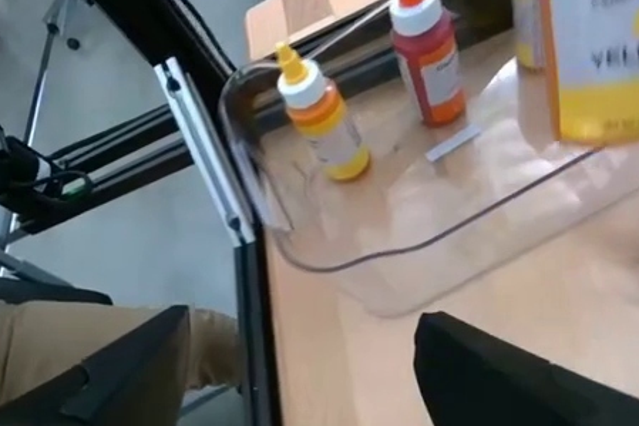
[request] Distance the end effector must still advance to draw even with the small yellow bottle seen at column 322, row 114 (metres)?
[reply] approx. 0.209 metres
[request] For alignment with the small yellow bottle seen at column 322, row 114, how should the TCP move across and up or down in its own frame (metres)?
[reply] right 0.028 metres, up 0.032 metres
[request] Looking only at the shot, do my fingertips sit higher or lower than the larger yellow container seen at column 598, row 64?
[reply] lower
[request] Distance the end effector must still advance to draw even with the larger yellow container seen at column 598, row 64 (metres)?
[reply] approx. 0.056 metres
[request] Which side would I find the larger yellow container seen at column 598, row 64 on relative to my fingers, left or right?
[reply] right
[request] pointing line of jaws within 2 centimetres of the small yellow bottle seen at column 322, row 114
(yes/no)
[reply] no
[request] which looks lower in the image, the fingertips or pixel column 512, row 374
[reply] pixel column 512, row 374
